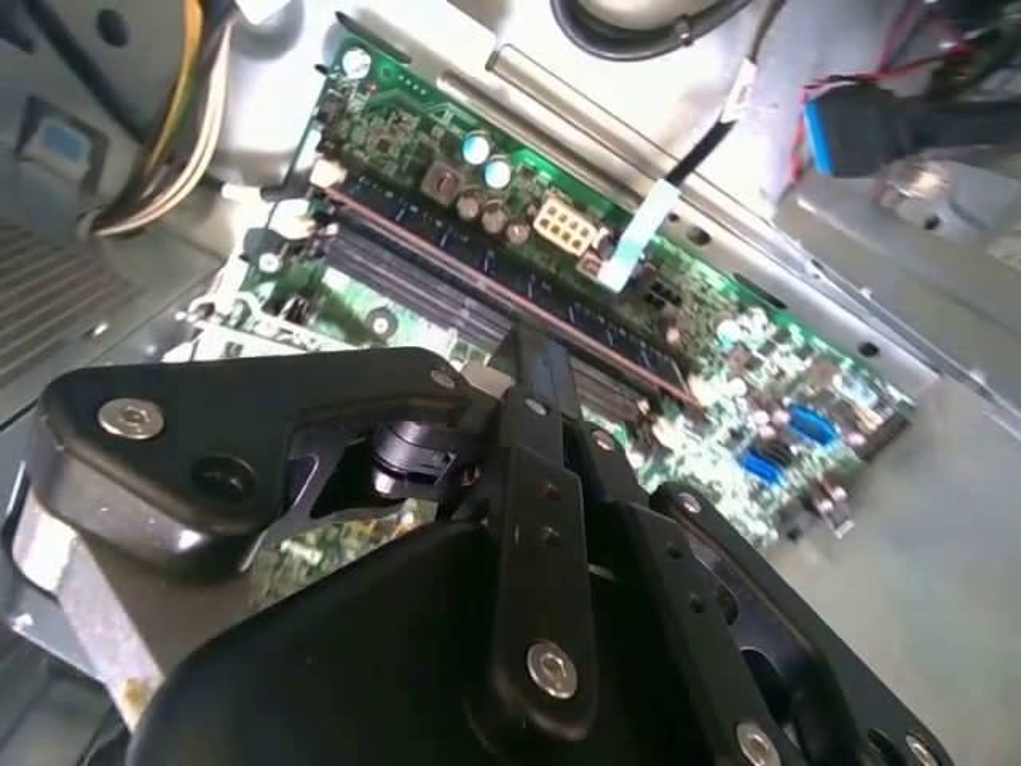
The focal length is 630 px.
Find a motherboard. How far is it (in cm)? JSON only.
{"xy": [449, 235], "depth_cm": 19.6}
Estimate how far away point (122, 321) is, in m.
0.18
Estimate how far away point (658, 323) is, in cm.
22.7
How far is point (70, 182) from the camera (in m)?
0.21
